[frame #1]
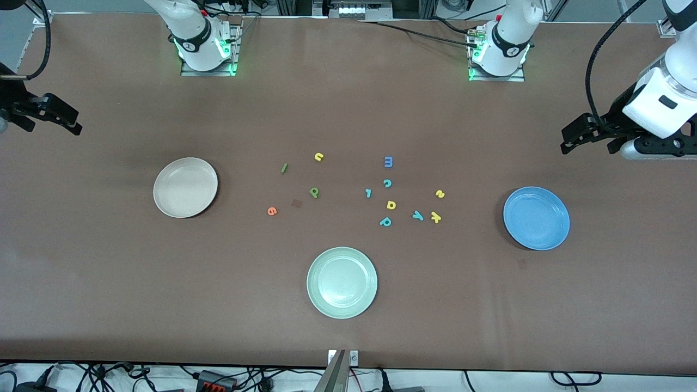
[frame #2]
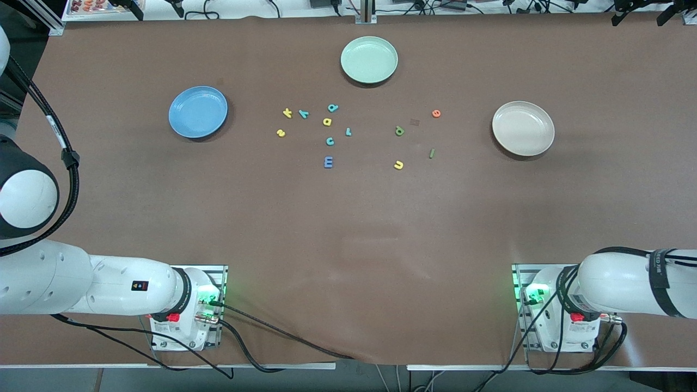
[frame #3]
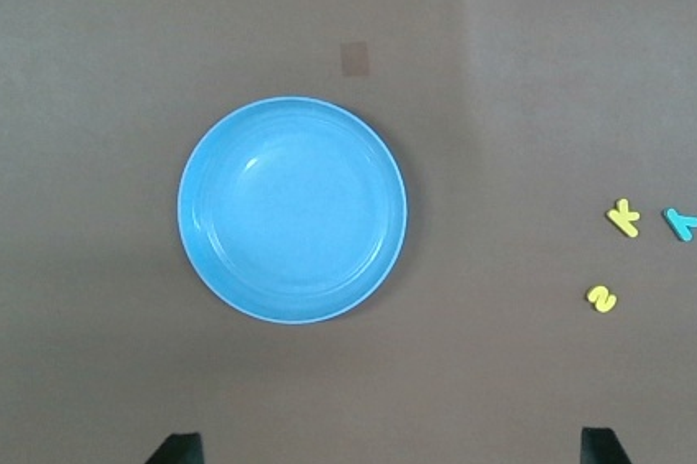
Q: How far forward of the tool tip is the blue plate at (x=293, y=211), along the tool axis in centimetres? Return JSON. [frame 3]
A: {"result_cm": 40.9}
